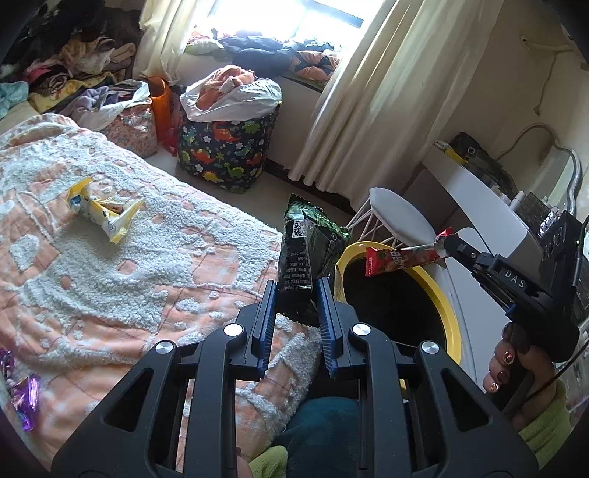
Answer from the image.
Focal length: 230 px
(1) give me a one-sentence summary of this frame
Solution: In a cluttered bedroom, a black gripper holds a dark snack wrapper next to a bed, while a second hand-held gripper on the right holds a red wrapper over a yellow-rimmed bin.
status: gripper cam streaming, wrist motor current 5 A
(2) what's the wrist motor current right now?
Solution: 5 A
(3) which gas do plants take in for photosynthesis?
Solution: Carbon dioxide
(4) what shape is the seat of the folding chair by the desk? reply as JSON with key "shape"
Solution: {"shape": "round"}
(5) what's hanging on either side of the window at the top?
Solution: Cream-colored curtains.
(6) Looking at this photo, what's the depth of the surface at x=260, y=153? Give it in inches.
Solution: approx. 46 inches
(7) Which has the larger distance to the camera, the yellow-rimmed bin seen at x=447, y=305 or the surface at x=253, y=389?
Solution: the yellow-rimmed bin seen at x=447, y=305
(8) Depth ordering question: the red wrapper seen at x=401, y=259 in front of the surface at x=162, y=350 relative to the camera?
Solution: no
(9) Which of the yellow wrapper seen at x=101, y=211 and the dark green snack wrapper seen at x=307, y=250 is the camera farther from?
Solution: the yellow wrapper
